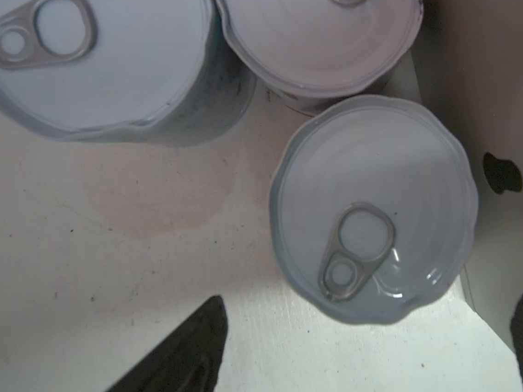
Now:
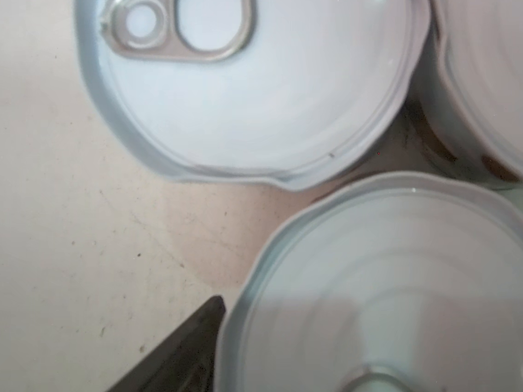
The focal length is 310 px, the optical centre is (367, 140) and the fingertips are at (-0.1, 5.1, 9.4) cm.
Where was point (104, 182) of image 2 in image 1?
[25, 182]
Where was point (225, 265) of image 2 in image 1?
[147, 220]
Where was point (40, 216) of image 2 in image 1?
out of view
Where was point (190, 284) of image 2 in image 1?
[121, 241]
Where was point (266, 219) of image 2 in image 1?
[171, 178]
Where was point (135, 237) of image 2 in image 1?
[64, 217]
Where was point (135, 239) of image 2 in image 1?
[65, 219]
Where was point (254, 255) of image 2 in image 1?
[168, 207]
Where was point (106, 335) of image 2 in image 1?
[59, 297]
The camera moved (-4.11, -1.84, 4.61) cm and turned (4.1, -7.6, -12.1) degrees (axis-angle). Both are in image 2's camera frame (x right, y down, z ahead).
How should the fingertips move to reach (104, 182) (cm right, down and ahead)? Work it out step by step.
In image 1: (25, 182)
Lens distortion: small
Without the rotation = (25, 182) rotated by (-4.1, 7.6, 12.1) degrees = (101, 138)
Disparity in y = 138 - 182 = -44 px
Pixels from centre = 138 - 140 = -2 px
Depth = (focal length × move down - pixels from centre × move ahead) / disparity = (310 × (-1.84) - (-2) × 4.61) / (-44) = (-570.4 - (-9.22)) / (-44) = -561.18 / (-44) = 12.8 cm
Right of the camera = (x - centre x) × depth / focal length = (104 - 367) × 12.8 / 310 = -10.9 cm
Down from the camera = (y - centre y) × depth / focal length = (182 - 140) × 12.8 / 310 = 1.7 cm
Offset = (right, down, depth) - fingertips = (-10.9, 1.7, 12.8) - (-0.1, 5.1, 9.4) = (-10.8, -3.4, 3.4) cm
Between the fingers? no
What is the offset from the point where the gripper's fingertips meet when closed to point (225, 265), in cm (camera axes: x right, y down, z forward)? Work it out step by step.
In image 1: (147, 220)
Lens distortion: small
Without the rotation = (147, 220) rotated by (-4.1, 7.6, 12.1) degrees = (188, 195)
Disparity in y = 195 - 265 = -70 px
Pixels from centre = 195 - 140 = 55 px
Depth = (focal length × move down - pixels from centre × move ahead) / disparity = (310 × (-1.84) - 55 × 4.61) / (-70) = (-570.4 - 253.55) / (-70) = -823.95 / (-70) = 11.8 cm
Right of the camera ≈ -5.4 cm
Down from the camera ≈ 4.5 cm
Offset = (right, down, depth) - fingertips = (-5.4, 4.5, 11.8) - (-0.1, 5.1, 9.4) = (-5.3, -0.6, 2.4) cm
Between the fingers? no
